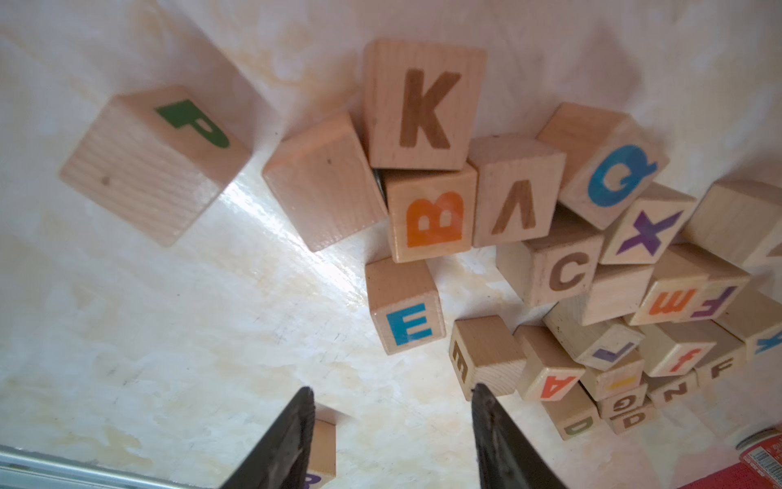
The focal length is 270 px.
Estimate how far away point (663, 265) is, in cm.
13.2
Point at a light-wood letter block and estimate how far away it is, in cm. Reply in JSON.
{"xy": [156, 160], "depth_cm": 7.1}
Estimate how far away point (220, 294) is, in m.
0.13
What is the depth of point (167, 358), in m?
0.14
